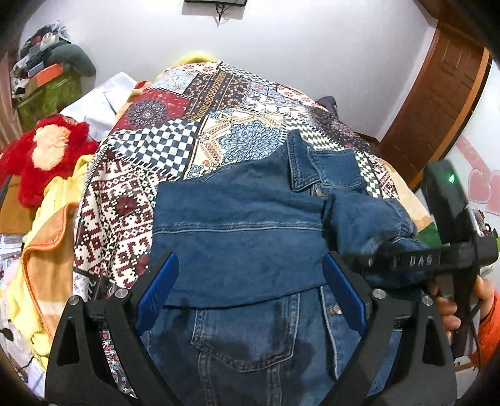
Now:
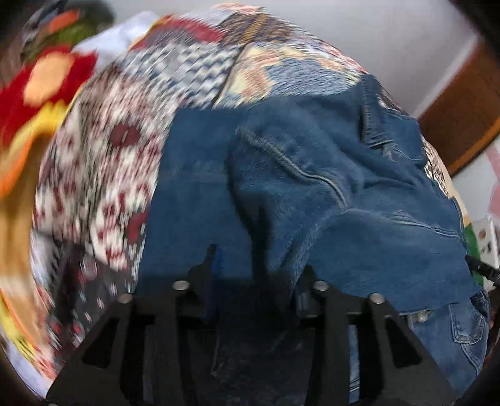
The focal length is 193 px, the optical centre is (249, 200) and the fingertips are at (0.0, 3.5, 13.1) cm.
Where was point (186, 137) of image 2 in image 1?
[167, 206]
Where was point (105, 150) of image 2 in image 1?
[114, 217]
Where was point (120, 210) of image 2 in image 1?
[131, 256]
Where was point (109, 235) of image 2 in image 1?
[125, 272]
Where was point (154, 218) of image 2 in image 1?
[153, 260]
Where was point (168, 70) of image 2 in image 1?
[148, 152]
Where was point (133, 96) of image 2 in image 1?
[127, 175]
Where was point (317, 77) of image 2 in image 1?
[258, 139]
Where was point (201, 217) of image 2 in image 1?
[182, 255]
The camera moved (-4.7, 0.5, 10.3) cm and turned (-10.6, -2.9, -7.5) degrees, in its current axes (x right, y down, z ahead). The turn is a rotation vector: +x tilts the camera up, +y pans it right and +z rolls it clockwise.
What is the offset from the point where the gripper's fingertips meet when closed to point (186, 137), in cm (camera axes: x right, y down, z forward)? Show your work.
Same point in image 1: (167, 206)
Lens distortion: too large to triangulate
Estimated depth ≈ 17.9 cm
Right of the camera ≈ -6.3 cm
Down from the camera ≈ -6.3 cm
Offset = (right, down, depth) − fingertips = (-6.3, -6.3, 17.9) − (0.0, 3.5, 13.1) = (-6.3, -9.8, 4.8) cm
Between the fingers? no
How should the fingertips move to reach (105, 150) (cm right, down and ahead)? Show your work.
Same point in image 1: (114, 217)
Lens distortion: large, but it has little effect on this depth
Without the rotation = (114, 217) rotated by (10.6, 2.9, 7.5) degrees = (128, 165)
Parallax in x = 128 − 105 = 23 px
Pixels from centre = 128 − 249 = -121 px
Depth = (focal length × move right − pixels from centre × move ahead) / parallax = (193 × (-4.7) − (-121) × 10.3) / 23 = (-907.1 − (-1246.3)) / 23 = 339.2 / 23 = 14.7 cm
Right of the camera ≈ -14.2 cm
Down from the camera ≈ -5.0 cm
Offset = (right, down, depth) − fingertips = (-14.2, -5.0, 14.7) − (0.0, 3.5, 13.1) = (-14.2, -8.5, 1.6) cm
Between the fingers? no
